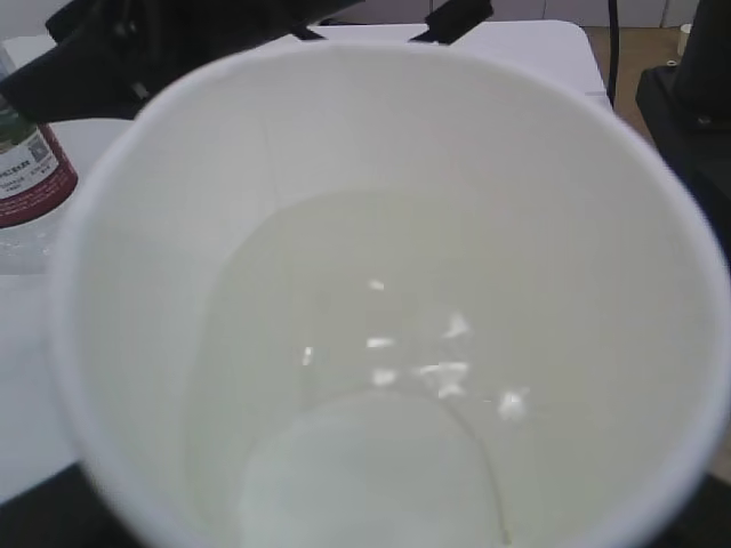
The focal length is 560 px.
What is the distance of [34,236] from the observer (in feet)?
1.109

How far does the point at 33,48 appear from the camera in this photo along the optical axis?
1.823 ft

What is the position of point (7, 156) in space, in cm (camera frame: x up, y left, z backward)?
(5.3, 19.4, -30.7)

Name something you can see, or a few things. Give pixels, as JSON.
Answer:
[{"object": "cup", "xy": [377, 150]}]

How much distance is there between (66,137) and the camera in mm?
432

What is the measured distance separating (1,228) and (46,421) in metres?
0.128

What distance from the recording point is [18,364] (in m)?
0.283

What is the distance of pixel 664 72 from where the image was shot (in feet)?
1.234

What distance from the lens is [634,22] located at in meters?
1.678

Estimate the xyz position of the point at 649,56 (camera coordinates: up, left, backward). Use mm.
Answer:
(545, -776, -1553)

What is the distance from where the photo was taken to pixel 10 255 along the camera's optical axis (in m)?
0.336

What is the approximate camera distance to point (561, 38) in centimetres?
48.1
